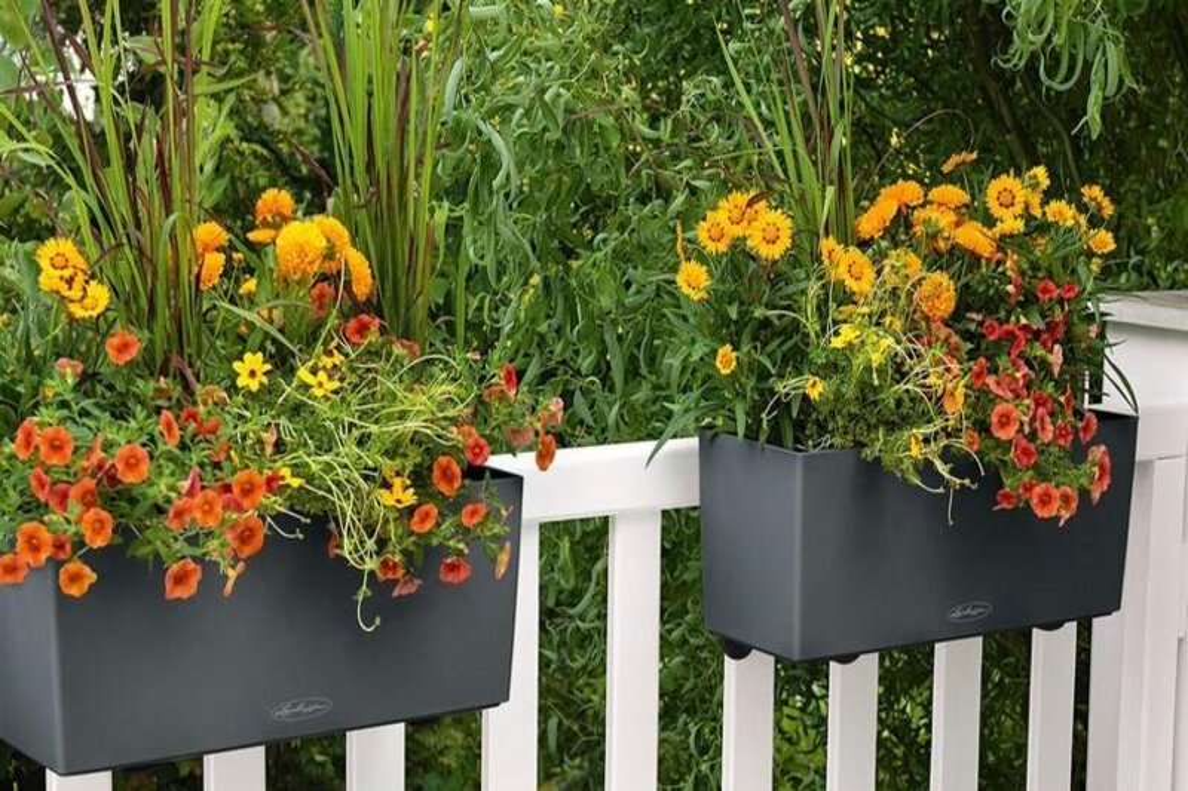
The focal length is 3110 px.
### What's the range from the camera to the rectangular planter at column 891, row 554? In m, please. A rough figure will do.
2.95

